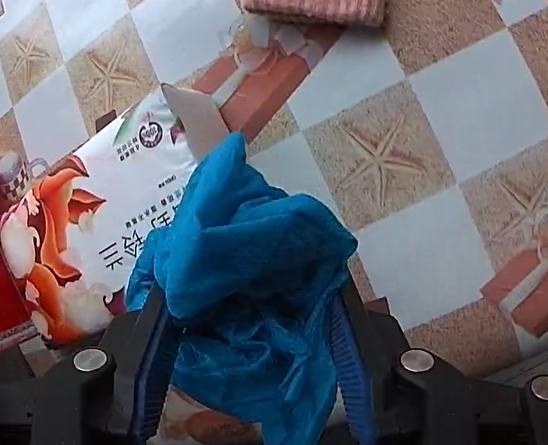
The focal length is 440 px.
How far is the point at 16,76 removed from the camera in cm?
29.4

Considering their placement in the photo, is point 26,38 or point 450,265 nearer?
point 450,265

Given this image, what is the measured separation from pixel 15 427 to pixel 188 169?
0.145 metres

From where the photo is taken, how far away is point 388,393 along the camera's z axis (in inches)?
2.96

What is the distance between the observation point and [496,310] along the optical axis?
0.732 ft

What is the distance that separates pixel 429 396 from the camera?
71 millimetres

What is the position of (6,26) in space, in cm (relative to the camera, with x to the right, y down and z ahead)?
(-22.3, -15.7, 29.1)

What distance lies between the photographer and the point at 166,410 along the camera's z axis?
29.3 cm

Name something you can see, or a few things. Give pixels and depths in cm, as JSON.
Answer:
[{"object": "crumpled blue cloth", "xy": [249, 268], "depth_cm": 9.3}, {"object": "checked tablecloth", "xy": [464, 74], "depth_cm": 21.3}]

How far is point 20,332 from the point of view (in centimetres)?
23.0

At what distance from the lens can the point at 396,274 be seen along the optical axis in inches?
9.43

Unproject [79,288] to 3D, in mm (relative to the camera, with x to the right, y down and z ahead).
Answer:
(-105, 38, 222)

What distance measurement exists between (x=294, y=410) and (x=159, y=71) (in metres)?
0.221

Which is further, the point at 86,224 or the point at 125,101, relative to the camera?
the point at 125,101

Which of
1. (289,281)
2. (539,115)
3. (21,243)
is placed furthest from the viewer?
(21,243)

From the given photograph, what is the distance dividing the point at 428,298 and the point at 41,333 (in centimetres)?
23.0

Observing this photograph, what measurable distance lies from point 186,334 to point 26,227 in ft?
0.567

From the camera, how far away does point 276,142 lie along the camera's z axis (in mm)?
248
